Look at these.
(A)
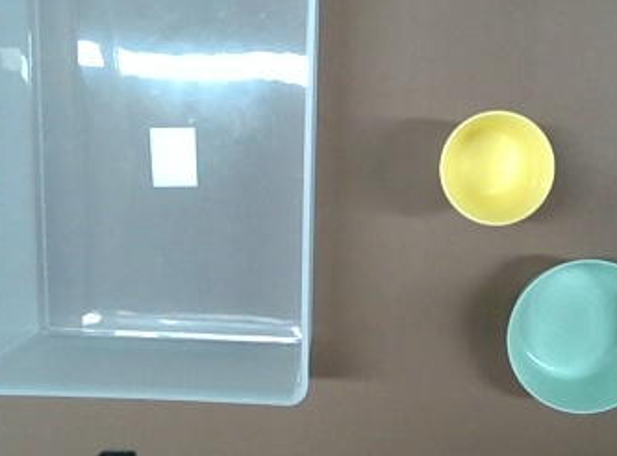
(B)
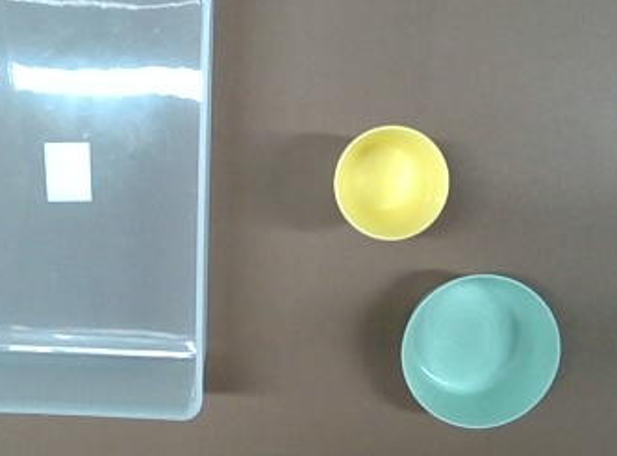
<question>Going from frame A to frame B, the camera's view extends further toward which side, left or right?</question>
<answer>right</answer>
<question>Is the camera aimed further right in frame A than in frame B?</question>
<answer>no</answer>
